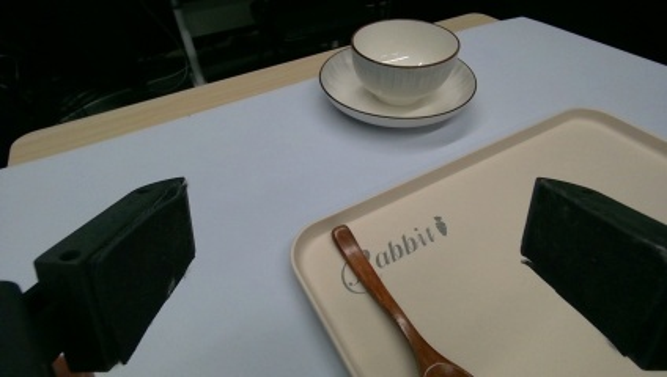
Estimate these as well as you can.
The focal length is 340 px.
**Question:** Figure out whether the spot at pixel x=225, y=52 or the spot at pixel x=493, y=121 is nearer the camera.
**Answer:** the spot at pixel x=493, y=121

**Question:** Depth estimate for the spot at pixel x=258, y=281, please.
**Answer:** 253 millimetres

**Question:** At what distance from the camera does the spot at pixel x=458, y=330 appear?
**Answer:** 224 millimetres

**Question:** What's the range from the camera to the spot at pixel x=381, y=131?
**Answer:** 378 millimetres

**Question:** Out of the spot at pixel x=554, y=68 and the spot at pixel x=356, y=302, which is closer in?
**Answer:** the spot at pixel x=356, y=302

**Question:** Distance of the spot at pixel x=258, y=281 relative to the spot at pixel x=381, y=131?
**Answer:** 213 millimetres

